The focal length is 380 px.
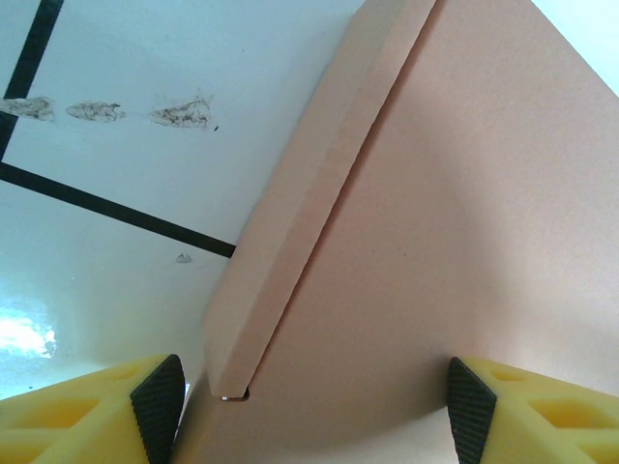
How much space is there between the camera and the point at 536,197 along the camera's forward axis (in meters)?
0.092

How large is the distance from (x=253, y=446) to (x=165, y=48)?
9.4 centimetres

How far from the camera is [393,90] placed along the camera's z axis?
0.076 metres

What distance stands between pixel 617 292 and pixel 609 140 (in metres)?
0.043

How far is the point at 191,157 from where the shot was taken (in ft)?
0.333

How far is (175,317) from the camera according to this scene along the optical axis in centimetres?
10.7

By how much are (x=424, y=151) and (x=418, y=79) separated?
14 mm

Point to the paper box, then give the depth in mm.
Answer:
[435, 242], 84 mm

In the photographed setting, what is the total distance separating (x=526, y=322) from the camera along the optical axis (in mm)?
97

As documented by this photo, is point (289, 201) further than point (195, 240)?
No

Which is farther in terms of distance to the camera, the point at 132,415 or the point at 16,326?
the point at 16,326

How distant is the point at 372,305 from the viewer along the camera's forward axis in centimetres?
8.1

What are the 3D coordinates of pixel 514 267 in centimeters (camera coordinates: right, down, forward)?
(5.0, 0.8, 9.3)

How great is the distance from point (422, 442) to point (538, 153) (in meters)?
0.075

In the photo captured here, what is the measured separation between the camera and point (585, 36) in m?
0.142

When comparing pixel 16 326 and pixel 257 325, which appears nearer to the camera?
pixel 257 325

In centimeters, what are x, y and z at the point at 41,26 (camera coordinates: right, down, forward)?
(-6.0, -4.7, 8.6)

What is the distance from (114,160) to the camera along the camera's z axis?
95 millimetres
